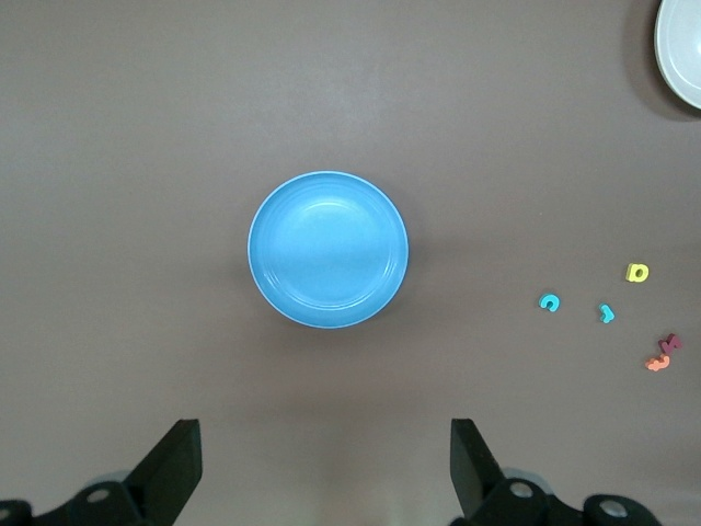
Between the spot at (491, 376) and the blue plate @ (328, 249), what's the distance? A rough figure will do.
~291 mm

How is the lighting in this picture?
Soft and fairly even

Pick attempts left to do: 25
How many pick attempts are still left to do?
There are 25 pick attempts left to do.

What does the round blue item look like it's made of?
Smooth, glossy plastic, it seems

Can you tell how far the spot at (489, 37) is from the camera? A rough figure will do.
~495 mm

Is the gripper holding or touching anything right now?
No, the gripper's jaws are open and empty.

